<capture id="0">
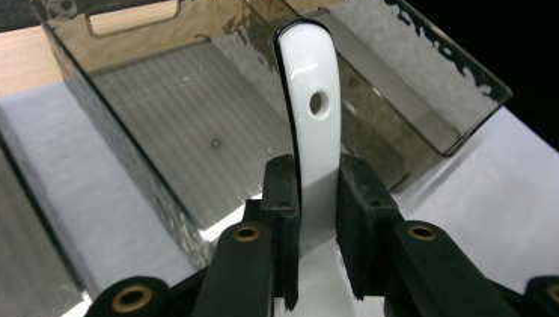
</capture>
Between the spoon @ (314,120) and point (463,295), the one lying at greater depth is the spoon @ (314,120).
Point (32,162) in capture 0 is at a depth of twenty-five centimetres.
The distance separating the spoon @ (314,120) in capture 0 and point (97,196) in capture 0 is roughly twenty-two centimetres.
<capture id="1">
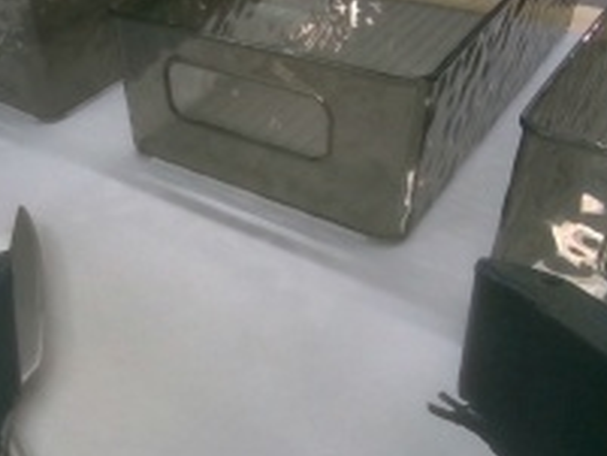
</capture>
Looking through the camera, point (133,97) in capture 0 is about thirty centimetres away.
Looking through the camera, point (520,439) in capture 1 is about nine centimetres away.
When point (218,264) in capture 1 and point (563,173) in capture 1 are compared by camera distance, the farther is point (218,264) in capture 1.
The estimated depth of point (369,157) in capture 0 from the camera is twenty-six centimetres.
